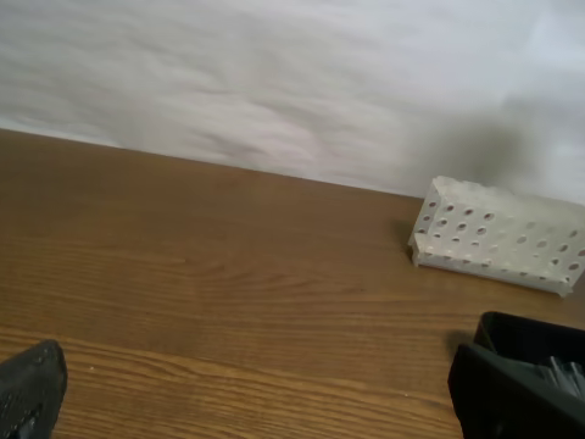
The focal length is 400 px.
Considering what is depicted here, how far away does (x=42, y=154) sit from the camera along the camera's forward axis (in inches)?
21.36

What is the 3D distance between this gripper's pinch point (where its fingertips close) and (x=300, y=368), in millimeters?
235

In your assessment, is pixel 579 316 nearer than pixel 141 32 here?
Yes

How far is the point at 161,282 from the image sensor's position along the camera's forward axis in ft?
1.209

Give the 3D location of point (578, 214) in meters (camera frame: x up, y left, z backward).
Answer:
(0.006, -0.322, -0.477)

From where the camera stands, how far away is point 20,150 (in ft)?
1.776

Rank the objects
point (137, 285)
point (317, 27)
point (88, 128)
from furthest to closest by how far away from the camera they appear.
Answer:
1. point (88, 128)
2. point (317, 27)
3. point (137, 285)

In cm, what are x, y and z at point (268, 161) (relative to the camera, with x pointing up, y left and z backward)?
(9.1, 3.9, -62.1)

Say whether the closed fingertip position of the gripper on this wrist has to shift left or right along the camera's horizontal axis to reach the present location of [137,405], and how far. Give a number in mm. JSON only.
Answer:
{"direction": "left", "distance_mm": 97}

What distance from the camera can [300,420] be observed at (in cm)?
27.7

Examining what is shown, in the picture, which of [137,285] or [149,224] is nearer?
[137,285]

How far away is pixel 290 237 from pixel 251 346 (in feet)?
0.600

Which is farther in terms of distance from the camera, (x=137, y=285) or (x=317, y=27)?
(x=317, y=27)

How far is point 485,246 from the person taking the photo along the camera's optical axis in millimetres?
484

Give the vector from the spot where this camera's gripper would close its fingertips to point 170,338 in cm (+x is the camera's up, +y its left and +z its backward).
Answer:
(-6.1, 9.1, -21.7)

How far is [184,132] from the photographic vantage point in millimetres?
588

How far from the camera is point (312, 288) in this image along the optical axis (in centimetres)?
40.5

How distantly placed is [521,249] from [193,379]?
15.81 inches

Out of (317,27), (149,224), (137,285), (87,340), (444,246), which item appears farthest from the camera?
(317,27)

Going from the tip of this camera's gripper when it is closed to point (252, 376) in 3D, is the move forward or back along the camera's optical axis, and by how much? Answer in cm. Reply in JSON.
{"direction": "forward", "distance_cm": 20.3}

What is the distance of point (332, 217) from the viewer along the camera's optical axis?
1.796ft

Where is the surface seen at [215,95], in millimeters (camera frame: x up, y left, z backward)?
(179, 112, -562)

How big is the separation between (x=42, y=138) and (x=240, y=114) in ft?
1.046

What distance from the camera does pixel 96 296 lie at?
1.095ft

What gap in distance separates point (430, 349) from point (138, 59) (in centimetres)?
50.6

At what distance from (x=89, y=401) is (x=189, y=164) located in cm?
41.8

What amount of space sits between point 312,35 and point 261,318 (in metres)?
0.381
